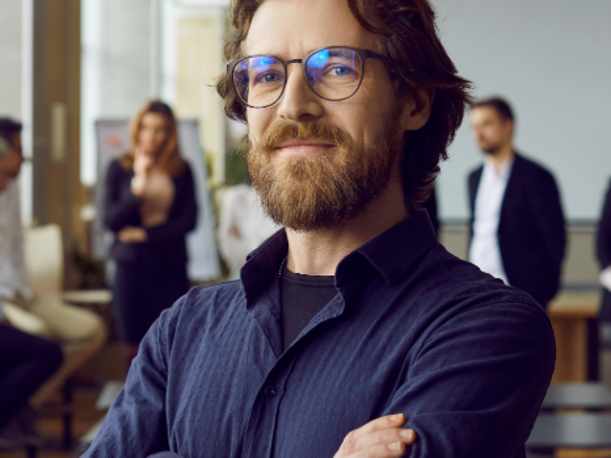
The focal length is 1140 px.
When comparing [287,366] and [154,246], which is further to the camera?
[154,246]

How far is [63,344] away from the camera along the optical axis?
5961 mm

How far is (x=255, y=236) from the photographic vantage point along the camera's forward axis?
18.8 ft

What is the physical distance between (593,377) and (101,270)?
3.50 metres

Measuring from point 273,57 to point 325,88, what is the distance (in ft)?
0.22

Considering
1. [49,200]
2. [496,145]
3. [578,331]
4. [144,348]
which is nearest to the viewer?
[144,348]

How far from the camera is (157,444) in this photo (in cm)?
131

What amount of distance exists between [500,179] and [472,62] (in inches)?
122

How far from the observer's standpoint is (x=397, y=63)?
123 centimetres

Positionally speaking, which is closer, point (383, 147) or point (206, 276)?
point (383, 147)

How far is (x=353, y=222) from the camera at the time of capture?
123 centimetres

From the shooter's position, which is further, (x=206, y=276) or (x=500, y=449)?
(x=206, y=276)

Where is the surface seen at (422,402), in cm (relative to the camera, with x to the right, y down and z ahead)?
(12, 17, 113)

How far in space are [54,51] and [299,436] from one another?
6853 millimetres

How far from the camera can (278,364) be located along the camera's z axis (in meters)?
1.19

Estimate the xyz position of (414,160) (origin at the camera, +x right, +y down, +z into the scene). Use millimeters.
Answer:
(125, -78, 1320)

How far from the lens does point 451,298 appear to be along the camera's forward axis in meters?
1.19

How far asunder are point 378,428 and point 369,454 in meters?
0.03

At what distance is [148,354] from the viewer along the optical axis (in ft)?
4.44

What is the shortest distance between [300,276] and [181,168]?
14.0 feet

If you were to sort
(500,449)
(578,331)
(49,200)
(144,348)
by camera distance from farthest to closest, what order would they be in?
(49,200) > (578,331) > (144,348) > (500,449)

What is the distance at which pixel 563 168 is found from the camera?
25.2 ft

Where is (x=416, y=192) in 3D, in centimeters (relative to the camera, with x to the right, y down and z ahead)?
(13, -4, 133)
